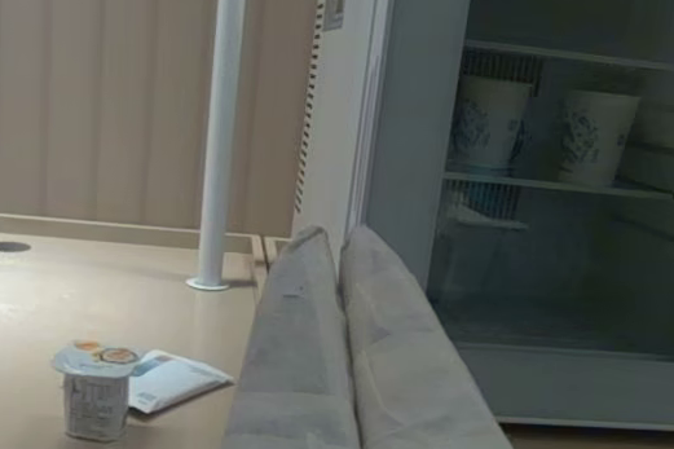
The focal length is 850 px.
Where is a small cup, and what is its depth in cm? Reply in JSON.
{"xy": [92, 362], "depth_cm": 64.6}
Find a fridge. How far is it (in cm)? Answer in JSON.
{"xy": [547, 211], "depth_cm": 93.8}
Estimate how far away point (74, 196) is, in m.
1.264
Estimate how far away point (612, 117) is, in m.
0.807
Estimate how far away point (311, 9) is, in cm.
119.6
